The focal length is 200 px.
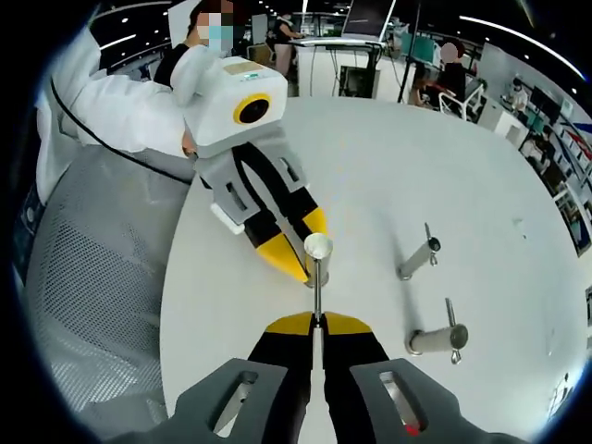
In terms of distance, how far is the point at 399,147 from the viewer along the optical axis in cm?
31.0

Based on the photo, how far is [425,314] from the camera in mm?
156

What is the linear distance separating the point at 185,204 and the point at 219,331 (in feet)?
0.584

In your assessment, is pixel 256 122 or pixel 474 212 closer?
pixel 256 122

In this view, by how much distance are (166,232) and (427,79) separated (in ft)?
7.769

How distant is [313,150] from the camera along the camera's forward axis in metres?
0.295

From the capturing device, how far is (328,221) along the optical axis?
0.718ft

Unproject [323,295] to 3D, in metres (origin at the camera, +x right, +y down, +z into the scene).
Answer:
(0.014, 0.065, 0.173)

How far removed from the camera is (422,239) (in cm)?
20.5

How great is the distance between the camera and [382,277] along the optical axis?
0.593 ft

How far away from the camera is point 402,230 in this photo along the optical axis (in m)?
0.211

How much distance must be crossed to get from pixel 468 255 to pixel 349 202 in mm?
178

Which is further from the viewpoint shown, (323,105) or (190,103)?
(323,105)

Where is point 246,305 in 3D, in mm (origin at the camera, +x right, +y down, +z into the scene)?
(-58, 75, 166)

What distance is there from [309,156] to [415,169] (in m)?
0.174

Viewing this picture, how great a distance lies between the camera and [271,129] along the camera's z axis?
149mm

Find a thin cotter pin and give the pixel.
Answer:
[316,291]

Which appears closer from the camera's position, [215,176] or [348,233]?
[215,176]
